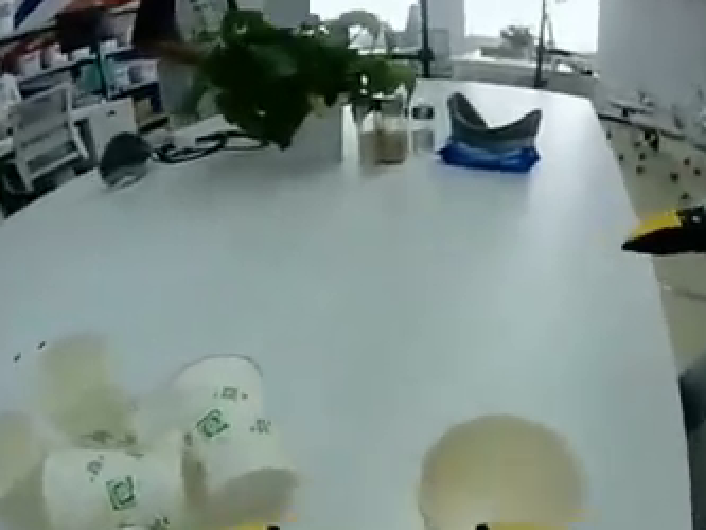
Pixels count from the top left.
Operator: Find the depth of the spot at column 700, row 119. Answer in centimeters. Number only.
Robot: 301.1
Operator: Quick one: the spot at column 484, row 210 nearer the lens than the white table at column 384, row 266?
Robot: Nope
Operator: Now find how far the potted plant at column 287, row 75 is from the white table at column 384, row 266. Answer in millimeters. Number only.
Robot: 360
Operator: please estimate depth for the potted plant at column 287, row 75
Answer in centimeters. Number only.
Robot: 64.2
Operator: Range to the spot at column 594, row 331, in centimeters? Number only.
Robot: 36.7
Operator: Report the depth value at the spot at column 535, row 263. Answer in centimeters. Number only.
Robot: 47.4
